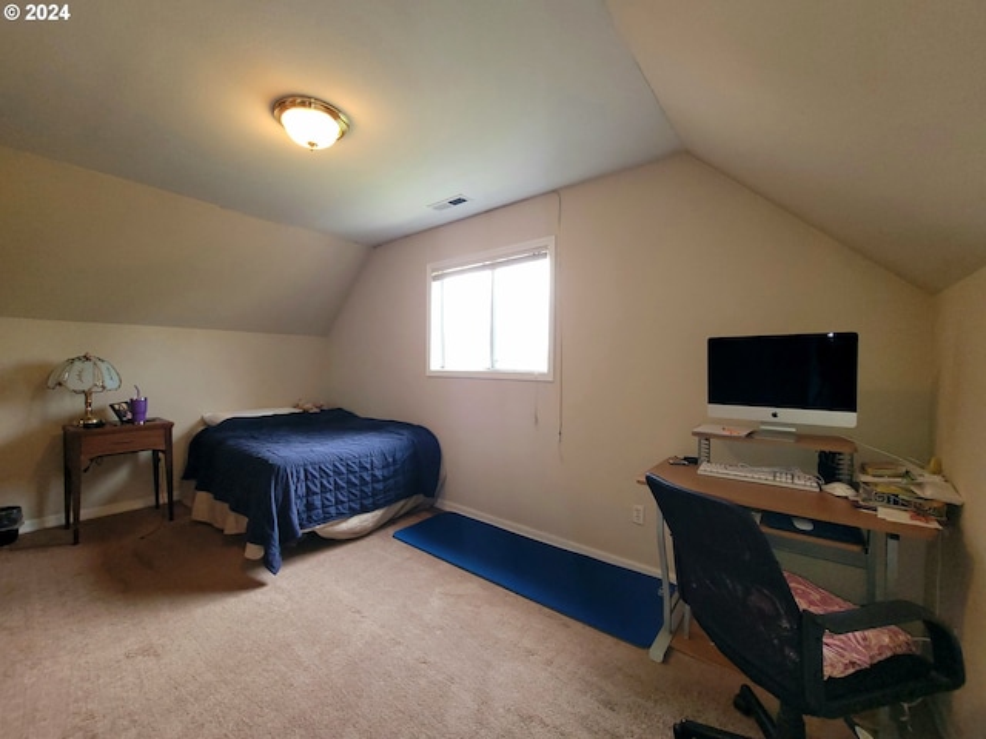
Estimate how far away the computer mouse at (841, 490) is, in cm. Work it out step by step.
Edges: (821, 486), (857, 493)
Actual size: about 14.2 cm
Apparent size = sqrt((857 - 821)^2 + (493 - 486)^2) = 37 px
Focal length: about 400 px
Depth = focal length * actual size / apparent size = 400 * 14.2 / 37 = 153.5 cm
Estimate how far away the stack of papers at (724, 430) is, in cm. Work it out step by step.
Edges: (694, 428), (754, 431)
Actual size: about 28.5 cm
Apparent size = sqrt((754 - 694)^2 + (431 - 428)^2) = 60 px
Depth = focal length * actual size / apparent size = 400 * 28.5 / 60 = 190.0 cm
